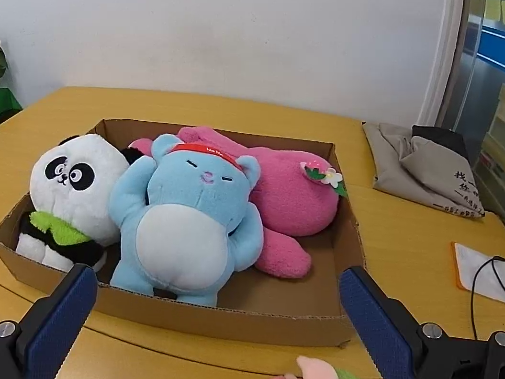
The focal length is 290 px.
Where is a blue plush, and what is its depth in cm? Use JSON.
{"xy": [196, 231], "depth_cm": 28.2}
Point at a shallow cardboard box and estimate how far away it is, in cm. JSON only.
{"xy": [247, 318], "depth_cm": 24.8}
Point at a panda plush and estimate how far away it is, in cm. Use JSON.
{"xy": [69, 229], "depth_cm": 31.2}
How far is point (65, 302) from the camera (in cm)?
8.6
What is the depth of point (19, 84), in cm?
102.8
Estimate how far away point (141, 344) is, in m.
0.282
